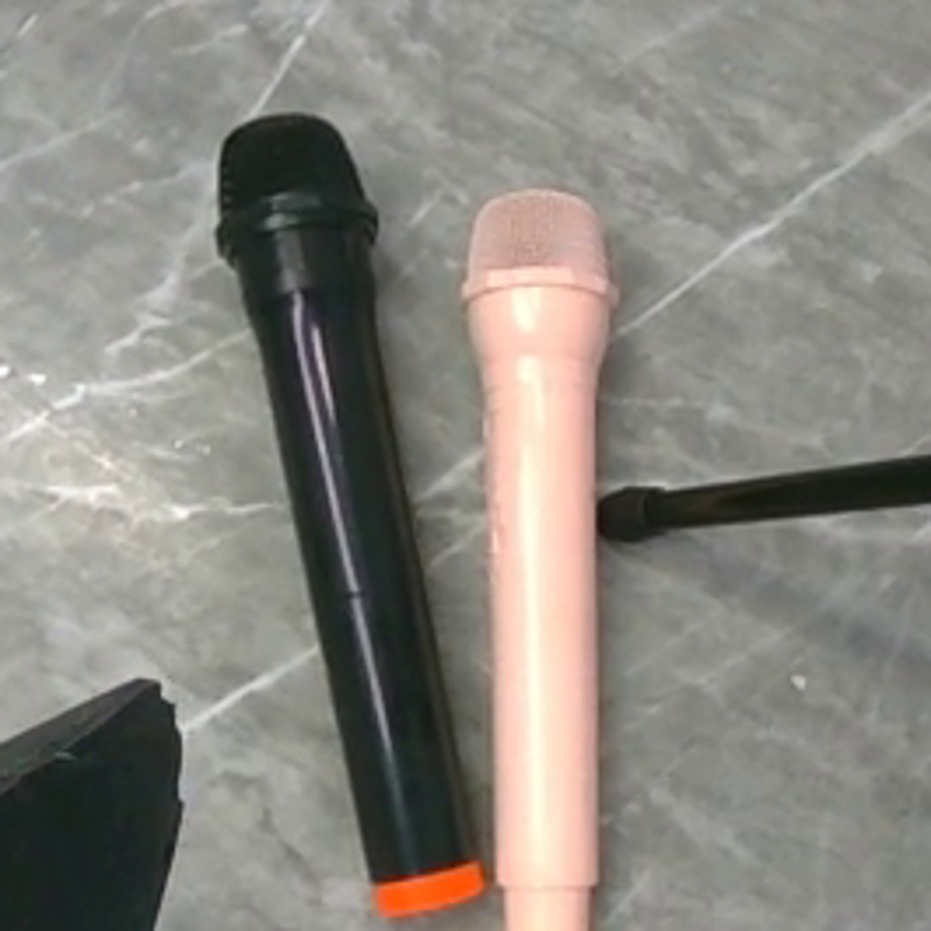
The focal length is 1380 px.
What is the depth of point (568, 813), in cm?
41.0
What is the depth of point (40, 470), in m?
0.424
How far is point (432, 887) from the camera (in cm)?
39.6
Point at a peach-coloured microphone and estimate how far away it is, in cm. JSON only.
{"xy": [537, 292], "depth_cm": 41.8}
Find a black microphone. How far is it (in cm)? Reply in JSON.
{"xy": [295, 236], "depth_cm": 40.7}
